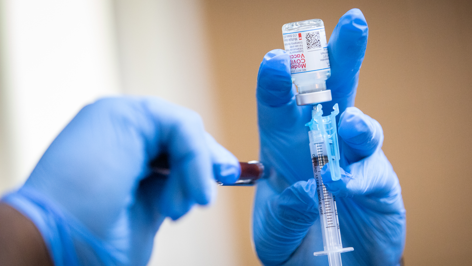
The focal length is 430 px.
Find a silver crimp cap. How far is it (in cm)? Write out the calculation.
Pixel: (313, 97)
Opposite edges: (296, 100), (330, 95)
Size in pixels = sqrt((330 - 296)^2 + (100 - 95)^2) = 34 px
True size ≈ 2.0 cm
Depth = focal length * true size / size in pixels = 430 * 2.0 / 34 = 25.3 cm
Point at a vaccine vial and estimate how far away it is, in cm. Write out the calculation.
Pixel: (308, 60)
Opposite edges: (302, 21), (315, 103)
Size in pixels = sqrt((315 - 302)^2 + (103 - 21)^2) = 83 px
True size ≈ 4.8 cm
Depth = focal length * true size / size in pixels = 430 * 4.8 / 83 = 24.9 cm
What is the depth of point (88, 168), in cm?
18.0
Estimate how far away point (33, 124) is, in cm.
29.3
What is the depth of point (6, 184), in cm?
26.6
